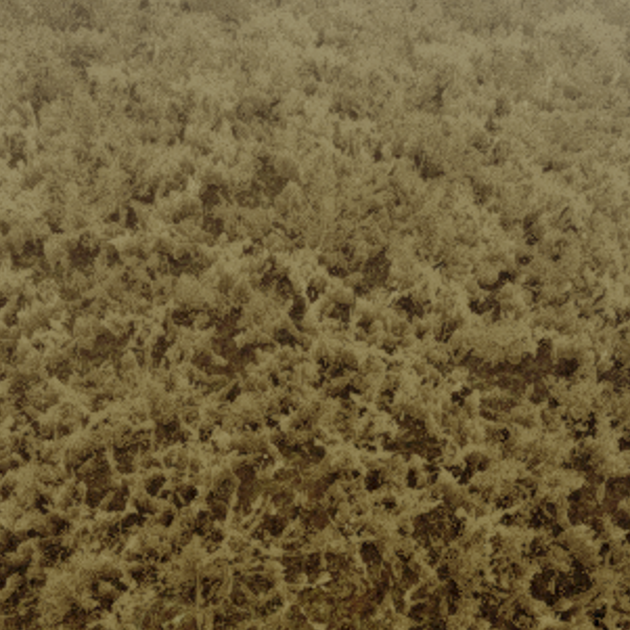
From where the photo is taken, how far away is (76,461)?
5.77 metres

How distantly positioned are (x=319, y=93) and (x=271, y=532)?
496cm

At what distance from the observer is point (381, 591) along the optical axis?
17.8 ft

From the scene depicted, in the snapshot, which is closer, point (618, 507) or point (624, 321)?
point (618, 507)

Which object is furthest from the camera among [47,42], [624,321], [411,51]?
[411,51]

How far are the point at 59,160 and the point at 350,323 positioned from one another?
322 cm

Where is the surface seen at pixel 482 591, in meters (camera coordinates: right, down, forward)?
(1.39, 2.21, 5.47)

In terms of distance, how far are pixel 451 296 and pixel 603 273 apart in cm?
209

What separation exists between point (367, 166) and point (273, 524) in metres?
3.80

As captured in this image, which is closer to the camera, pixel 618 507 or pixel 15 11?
pixel 618 507

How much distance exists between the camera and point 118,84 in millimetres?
7453

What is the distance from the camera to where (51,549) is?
216 inches

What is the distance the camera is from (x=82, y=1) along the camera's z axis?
7.99m

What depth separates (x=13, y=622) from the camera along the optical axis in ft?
17.2

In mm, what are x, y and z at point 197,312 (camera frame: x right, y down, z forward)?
(-1005, -51, 6555)

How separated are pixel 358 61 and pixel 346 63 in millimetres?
210

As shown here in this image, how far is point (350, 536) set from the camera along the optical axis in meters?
5.10

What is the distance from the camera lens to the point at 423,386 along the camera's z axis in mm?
6041

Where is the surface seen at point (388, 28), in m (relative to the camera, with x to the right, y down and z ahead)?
(0.98, -3.77, 8.46)

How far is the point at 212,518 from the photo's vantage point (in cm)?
565

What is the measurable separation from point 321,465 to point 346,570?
0.81 meters

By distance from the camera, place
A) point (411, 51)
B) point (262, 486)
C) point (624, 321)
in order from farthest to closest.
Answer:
1. point (411, 51)
2. point (624, 321)
3. point (262, 486)

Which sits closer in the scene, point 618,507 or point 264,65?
point 618,507
